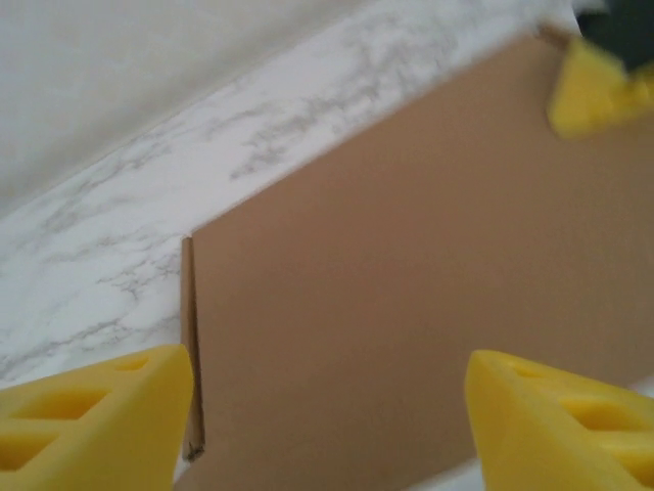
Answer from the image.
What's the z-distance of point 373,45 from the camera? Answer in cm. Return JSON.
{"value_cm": 51.0}
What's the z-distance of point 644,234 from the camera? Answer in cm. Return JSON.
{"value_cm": 16.2}
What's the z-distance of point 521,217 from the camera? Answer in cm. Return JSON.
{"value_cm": 19.3}
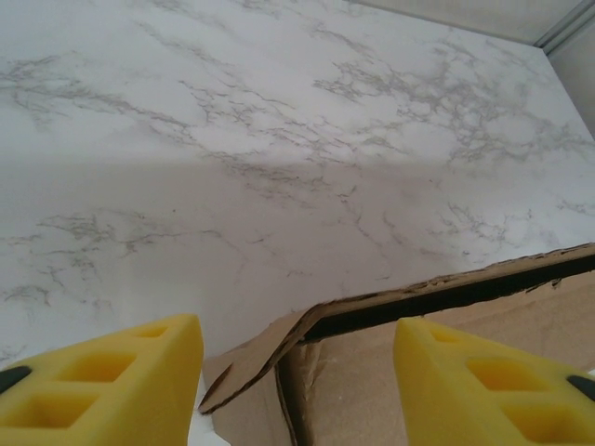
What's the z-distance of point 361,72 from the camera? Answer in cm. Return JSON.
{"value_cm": 47.3}
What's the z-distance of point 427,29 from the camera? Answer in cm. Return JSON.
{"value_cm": 57.9}
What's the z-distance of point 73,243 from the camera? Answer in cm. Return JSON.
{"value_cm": 26.6}
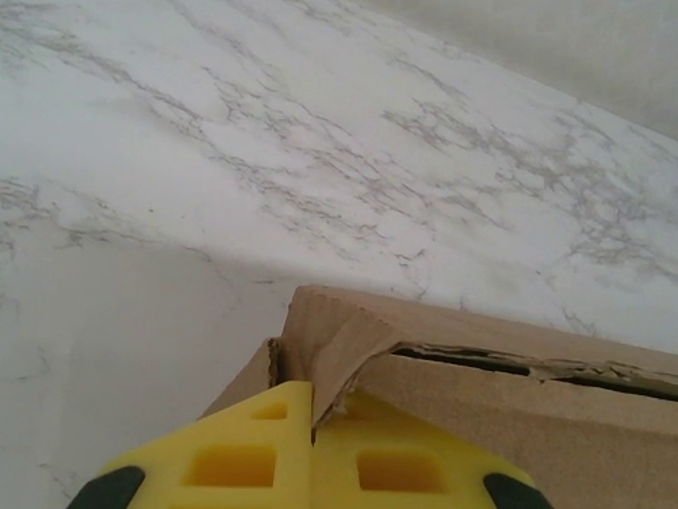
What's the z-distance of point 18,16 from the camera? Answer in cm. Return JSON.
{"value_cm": 32.8}
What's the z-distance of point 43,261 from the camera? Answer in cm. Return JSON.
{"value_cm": 25.0}
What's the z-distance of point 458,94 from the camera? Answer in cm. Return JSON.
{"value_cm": 53.6}
